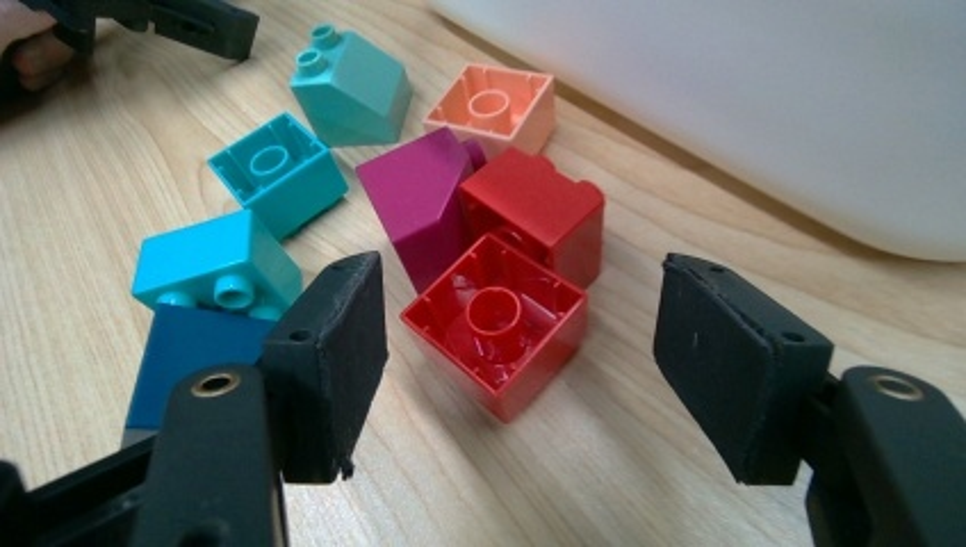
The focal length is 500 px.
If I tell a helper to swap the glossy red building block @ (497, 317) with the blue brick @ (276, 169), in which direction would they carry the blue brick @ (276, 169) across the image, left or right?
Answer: right
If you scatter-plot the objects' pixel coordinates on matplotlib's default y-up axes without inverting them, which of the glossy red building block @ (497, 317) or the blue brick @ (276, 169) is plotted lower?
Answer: the blue brick
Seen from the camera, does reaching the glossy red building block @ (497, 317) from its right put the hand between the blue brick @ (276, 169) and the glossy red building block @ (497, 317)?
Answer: no
